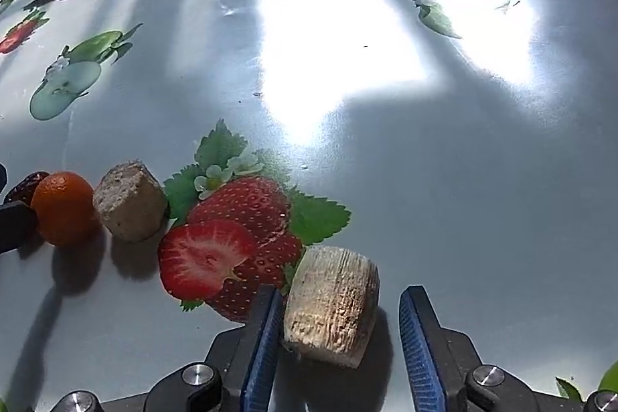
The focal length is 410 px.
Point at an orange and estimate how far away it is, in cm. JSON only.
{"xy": [63, 206], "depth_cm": 13.8}
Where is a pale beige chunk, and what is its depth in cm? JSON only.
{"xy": [130, 199], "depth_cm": 13.6}
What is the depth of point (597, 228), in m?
0.12
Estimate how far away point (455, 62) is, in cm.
18.9
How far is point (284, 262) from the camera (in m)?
0.14
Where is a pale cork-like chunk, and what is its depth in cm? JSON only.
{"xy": [331, 308], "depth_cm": 10.3}
